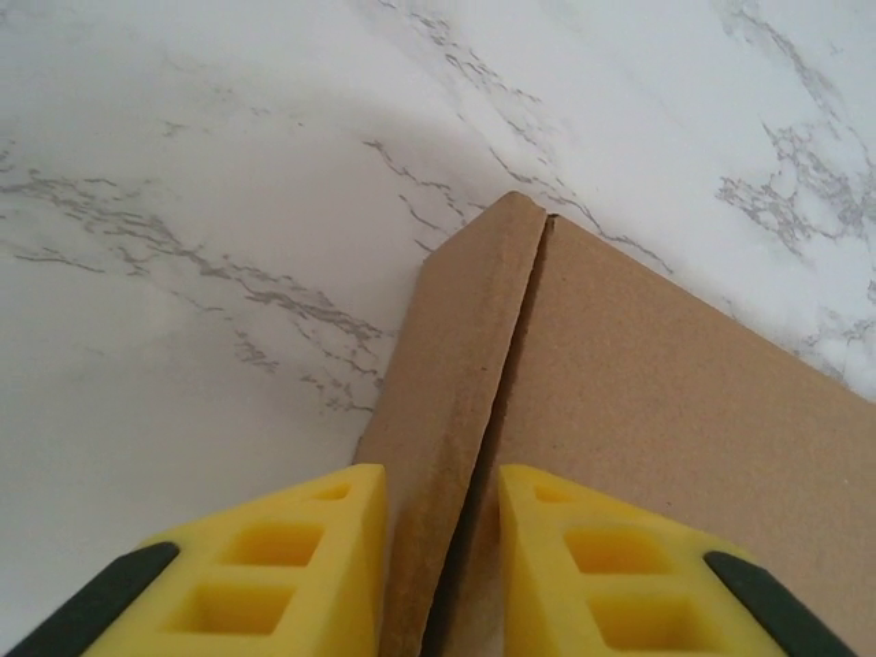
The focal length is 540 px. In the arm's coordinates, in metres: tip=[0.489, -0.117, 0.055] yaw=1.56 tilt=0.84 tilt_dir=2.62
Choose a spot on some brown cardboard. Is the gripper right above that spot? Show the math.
Brown cardboard: at (427, 424)
Going straight down, the gripper lands at: (441, 493)
Error right in the picture: about -0.001 m
Error up in the picture: about 0.012 m
Picture right, in the arm's axes = (cos(yaw), sin(yaw)) = (cos(1.56), sin(1.56)) = (0.011, 1.000)
Picture up, in the arm's axes = (-sin(yaw), cos(yaw)) = (-1.000, 0.011)
Move = error right * picture right + error up * picture up = -0.001 * (0.011, 1.000) + 0.012 * (-1.000, 0.011) = (-0.012, -0.001) m
Goal = tip + move = (0.489, -0.117) + (-0.012, -0.001) = (0.477, -0.118) m
Length of the move = sqrt((-0.012)^2 + (-0.001)^2) = 0.012 m
Lined up (within 0.02 m)? 0.012 < 0.02, so yes
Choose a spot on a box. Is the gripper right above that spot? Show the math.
Box: at (549, 355)
Going straight down, the gripper lands at: (441, 493)
Error right in the picture: about 0.020 m
Error up in the picture: about 0.026 m
Picture right, in the arm's axes = (cos(yaw), sin(yaw)) = (cos(1.56), sin(1.56)) = (0.011, 1.000)
Picture up, in the arm's axes = (-sin(yaw), cos(yaw)) = (-1.000, 0.011)
Move = error right * picture right + error up * picture up = 0.020 * (0.011, 1.000) + 0.026 * (-1.000, 0.011) = (-0.026, 0.020) m
Goal = tip + move = (0.489, -0.117) + (-0.026, 0.020) = (0.463, -0.097) m
Length of the move = sqrt((-0.026)^2 + 0.020^2) = 0.033 m
Lined up (within 0.02 m)? 0.033 >= 0.02, so no
